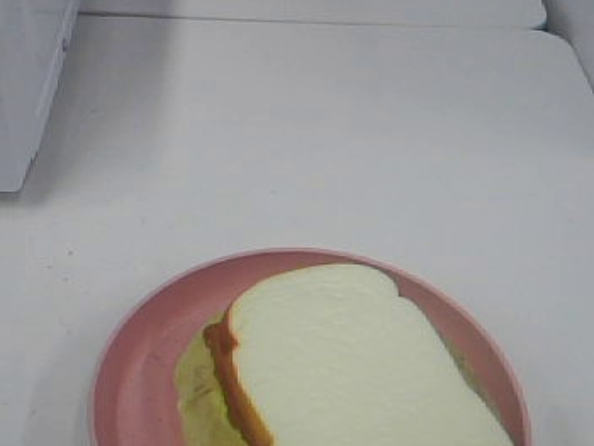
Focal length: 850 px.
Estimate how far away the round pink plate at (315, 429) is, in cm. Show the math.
Real span ≈ 20.4 cm
Edge pixels: (90, 429), (528, 429)
Span in pixels = 528 − 90 = 438 px
Distance from the camera = focal length × real span ÷ span in pixels = 850 × 20.4 ÷ 438 = 39.6 cm
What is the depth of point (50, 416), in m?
0.43
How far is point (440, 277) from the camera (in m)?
0.50
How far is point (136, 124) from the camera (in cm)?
59.3
